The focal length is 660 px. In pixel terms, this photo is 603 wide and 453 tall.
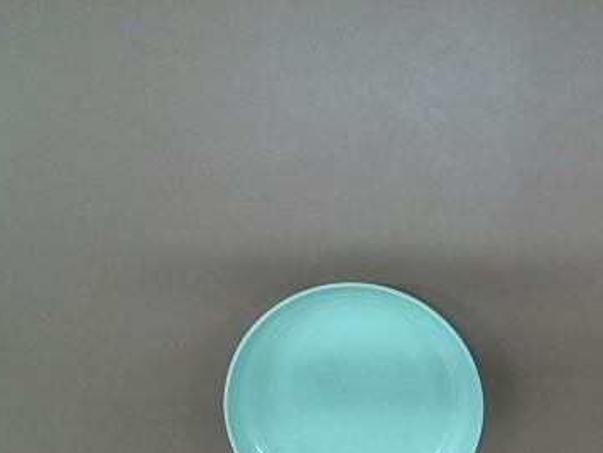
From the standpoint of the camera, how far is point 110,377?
1.783 ft

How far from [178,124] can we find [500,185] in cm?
24.8

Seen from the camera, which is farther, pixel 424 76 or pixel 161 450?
pixel 161 450

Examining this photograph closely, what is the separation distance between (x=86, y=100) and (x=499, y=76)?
310 millimetres

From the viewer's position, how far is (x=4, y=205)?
54.3cm

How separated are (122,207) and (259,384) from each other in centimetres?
17.3

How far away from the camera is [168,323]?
0.532 meters

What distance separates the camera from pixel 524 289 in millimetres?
485

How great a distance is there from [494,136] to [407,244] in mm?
104

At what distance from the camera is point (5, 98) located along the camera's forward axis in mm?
535

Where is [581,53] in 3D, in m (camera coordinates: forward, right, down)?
(0.464, 0.206, -0.128)

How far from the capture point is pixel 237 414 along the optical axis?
50.8 cm

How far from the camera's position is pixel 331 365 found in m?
0.509

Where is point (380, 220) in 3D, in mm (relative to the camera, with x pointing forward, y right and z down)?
(498, 61, -4)

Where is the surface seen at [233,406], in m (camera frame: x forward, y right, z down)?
(0.506, -0.051, 0.138)

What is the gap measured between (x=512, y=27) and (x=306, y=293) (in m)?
0.246

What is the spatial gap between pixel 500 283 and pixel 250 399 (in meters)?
0.214

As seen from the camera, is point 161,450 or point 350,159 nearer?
point 350,159

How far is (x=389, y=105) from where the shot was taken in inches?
19.27

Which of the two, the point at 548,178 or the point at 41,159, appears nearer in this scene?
the point at 548,178

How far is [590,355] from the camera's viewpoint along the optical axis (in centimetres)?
48.1
